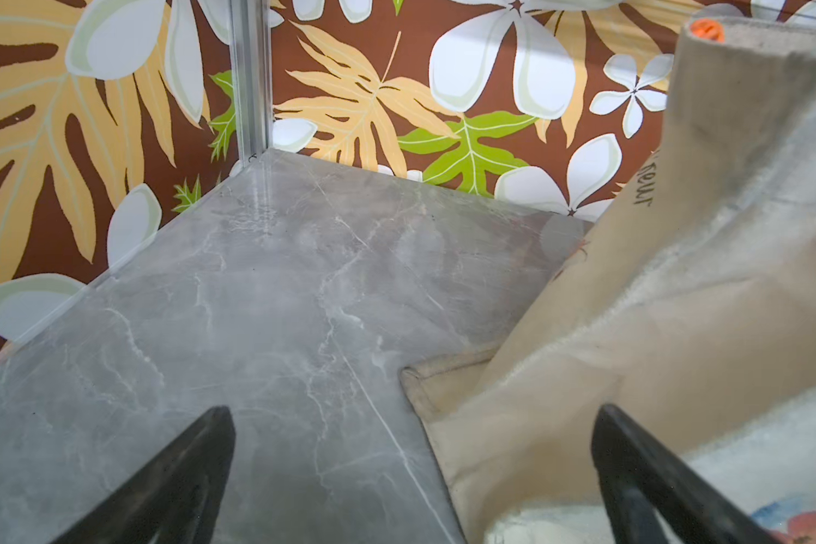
The canvas bag at x=770, y=149, left of the hand or right of it?
Answer: right
Along the viewing direction, how far away is the canvas bag at x=770, y=149?
Answer: 8.6 cm
Determine, in the wrist camera frame, whether the TCP must shift up or down to point straight at the canvas bag at x=770, y=149.
Answer: up
